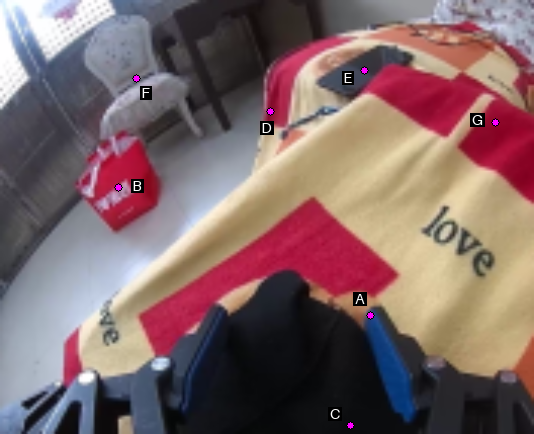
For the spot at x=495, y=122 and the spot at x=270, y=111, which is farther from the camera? the spot at x=270, y=111
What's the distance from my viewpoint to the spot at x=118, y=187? 110.5 cm
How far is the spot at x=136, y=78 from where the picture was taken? 149.0 cm
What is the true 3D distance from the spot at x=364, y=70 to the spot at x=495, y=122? 25.1 cm
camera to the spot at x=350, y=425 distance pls 7.7 cm
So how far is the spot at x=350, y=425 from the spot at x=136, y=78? 196.8 cm
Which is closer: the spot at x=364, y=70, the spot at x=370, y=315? the spot at x=370, y=315
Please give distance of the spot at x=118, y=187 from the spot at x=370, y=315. 125.2 cm
